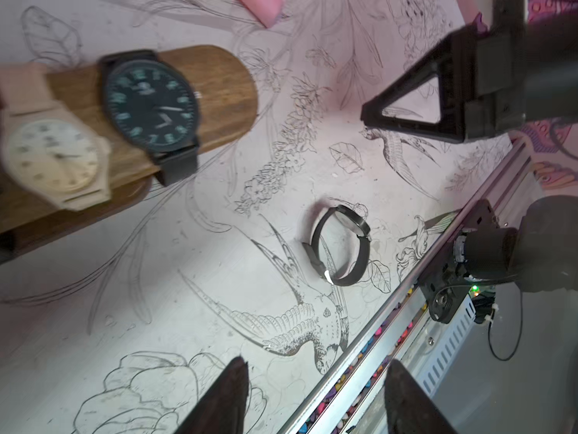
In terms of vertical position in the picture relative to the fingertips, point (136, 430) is further down.
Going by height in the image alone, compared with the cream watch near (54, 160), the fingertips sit lower.
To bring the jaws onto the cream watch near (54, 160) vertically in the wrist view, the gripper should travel 63 mm up.
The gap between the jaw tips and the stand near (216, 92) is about 142 mm.
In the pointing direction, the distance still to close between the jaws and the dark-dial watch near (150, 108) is 71 mm.
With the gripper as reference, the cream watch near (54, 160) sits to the left.
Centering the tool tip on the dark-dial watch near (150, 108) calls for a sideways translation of 79 mm left.
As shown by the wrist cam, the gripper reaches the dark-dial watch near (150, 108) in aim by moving up.
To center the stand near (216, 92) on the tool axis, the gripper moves 56 mm left and 85 mm up.
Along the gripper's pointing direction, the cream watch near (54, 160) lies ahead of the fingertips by 43 mm.
